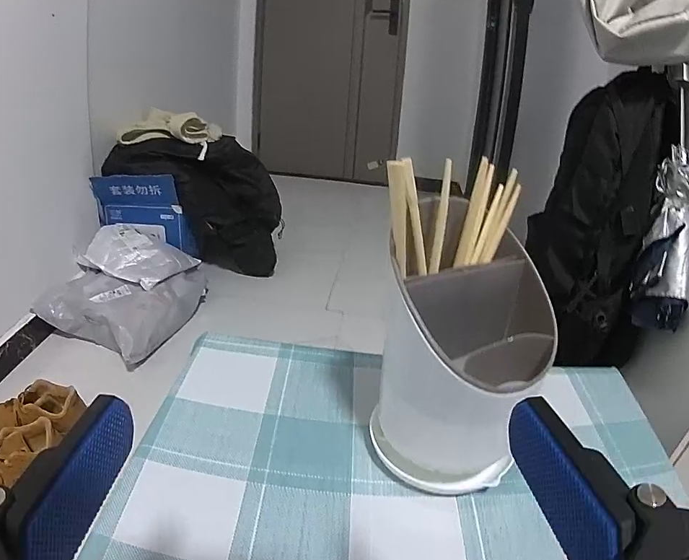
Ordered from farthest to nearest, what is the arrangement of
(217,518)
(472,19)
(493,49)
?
(472,19)
(493,49)
(217,518)

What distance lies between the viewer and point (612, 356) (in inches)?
21.33

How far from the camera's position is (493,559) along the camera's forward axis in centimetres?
23.4

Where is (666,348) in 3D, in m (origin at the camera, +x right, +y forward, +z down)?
(0.436, 0.479, 0.091)

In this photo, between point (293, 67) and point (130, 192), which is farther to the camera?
point (293, 67)

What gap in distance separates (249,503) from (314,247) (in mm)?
1471

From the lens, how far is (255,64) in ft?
7.614

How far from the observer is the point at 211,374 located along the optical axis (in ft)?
1.233

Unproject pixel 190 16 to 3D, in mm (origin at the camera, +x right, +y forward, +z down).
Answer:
(-648, 1588, -1133)

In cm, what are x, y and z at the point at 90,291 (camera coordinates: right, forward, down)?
(-66.7, 103.8, 3.0)

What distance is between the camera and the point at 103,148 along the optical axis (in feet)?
3.977

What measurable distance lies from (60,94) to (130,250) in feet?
1.607

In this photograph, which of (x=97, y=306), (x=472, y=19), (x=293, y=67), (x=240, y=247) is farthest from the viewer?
(x=293, y=67)

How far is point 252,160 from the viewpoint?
134.8 centimetres

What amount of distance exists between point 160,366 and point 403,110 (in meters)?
1.968

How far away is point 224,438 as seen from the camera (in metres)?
0.313

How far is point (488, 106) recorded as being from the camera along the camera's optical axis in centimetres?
203.6

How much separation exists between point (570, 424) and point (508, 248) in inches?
7.09

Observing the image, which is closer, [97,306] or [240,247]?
[97,306]

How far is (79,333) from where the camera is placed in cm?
100.9

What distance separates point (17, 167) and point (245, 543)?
1.051 m

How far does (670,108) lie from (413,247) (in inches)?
17.82
